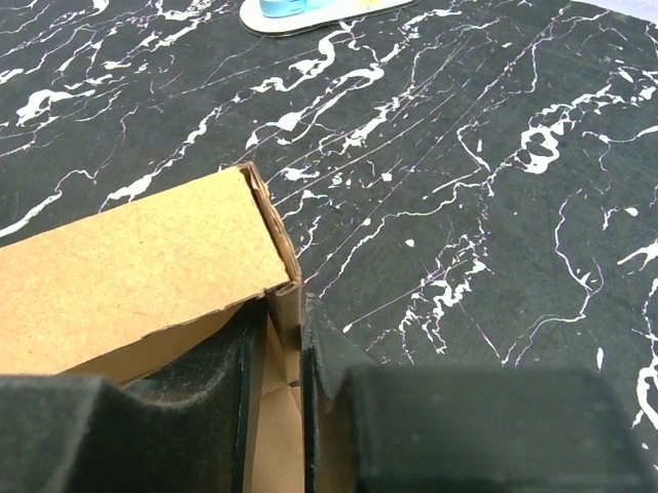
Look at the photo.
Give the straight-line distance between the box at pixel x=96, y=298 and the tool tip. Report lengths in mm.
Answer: 60 mm
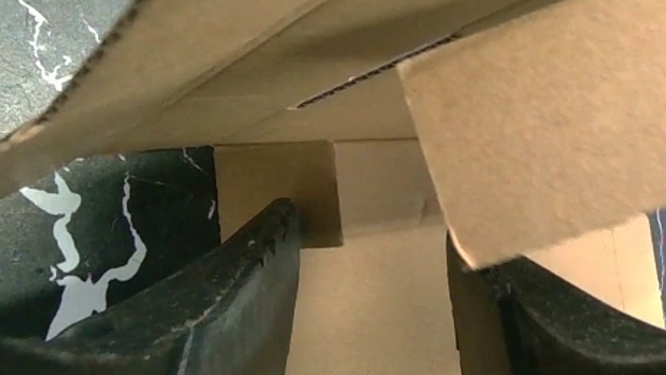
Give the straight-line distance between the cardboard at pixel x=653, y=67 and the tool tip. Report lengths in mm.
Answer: 90 mm
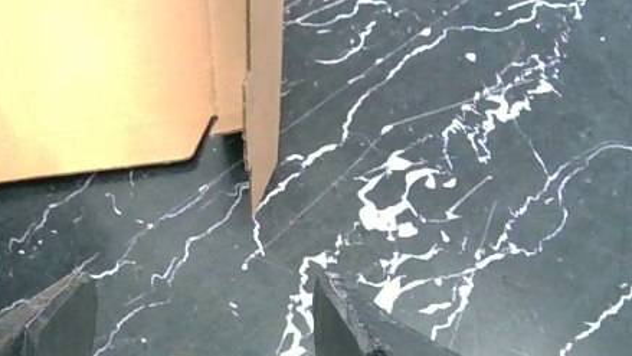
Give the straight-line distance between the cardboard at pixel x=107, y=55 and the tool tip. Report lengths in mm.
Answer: 221 mm
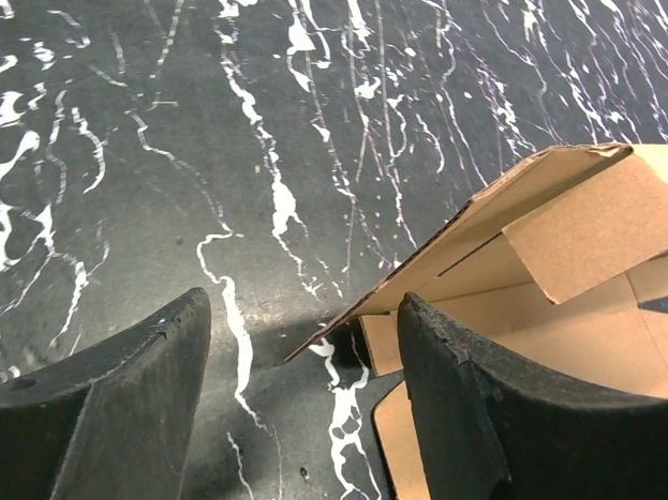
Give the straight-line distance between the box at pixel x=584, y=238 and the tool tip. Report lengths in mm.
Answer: 82 mm
